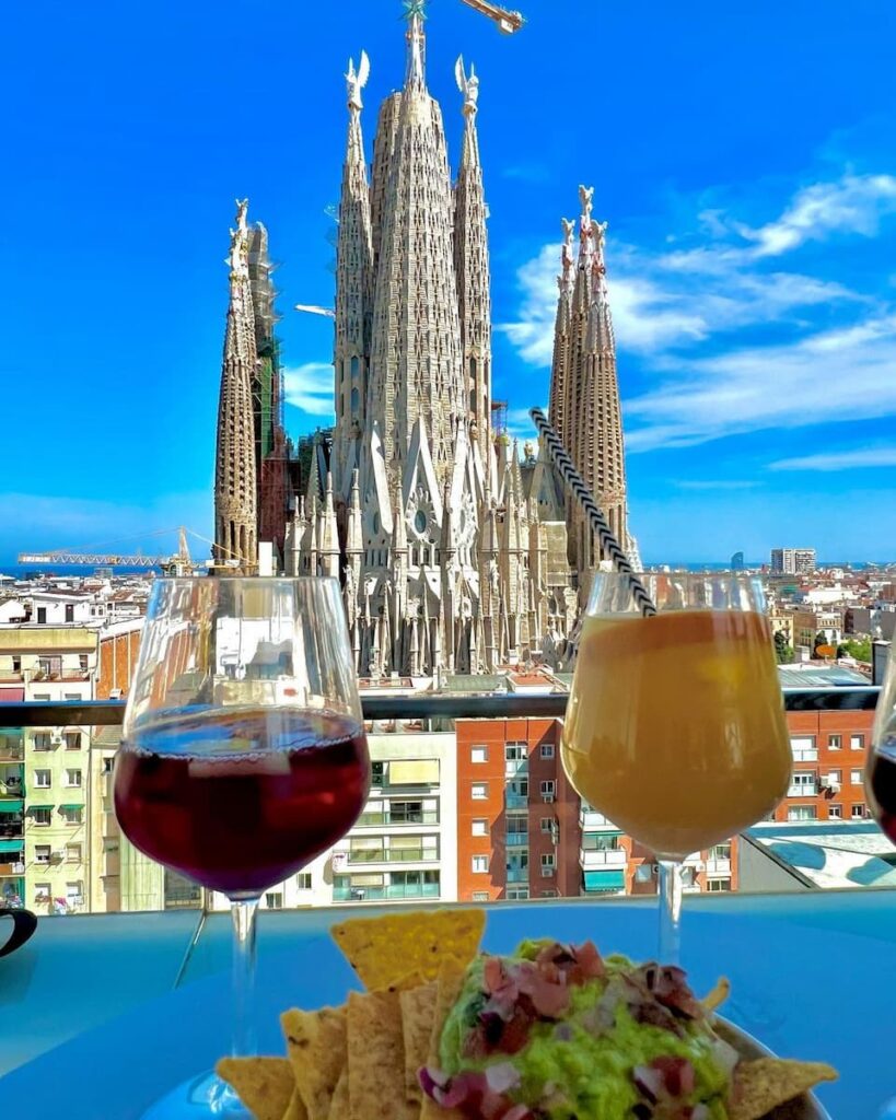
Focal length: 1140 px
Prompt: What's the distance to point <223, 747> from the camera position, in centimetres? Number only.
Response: 44.7

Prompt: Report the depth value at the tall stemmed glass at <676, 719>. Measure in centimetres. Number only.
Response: 47.2

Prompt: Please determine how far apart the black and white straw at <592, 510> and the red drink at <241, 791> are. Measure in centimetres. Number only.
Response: 22.5

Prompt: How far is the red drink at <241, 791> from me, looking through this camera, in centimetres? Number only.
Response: 43.6

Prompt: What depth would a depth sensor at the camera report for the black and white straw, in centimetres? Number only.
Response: 56.0

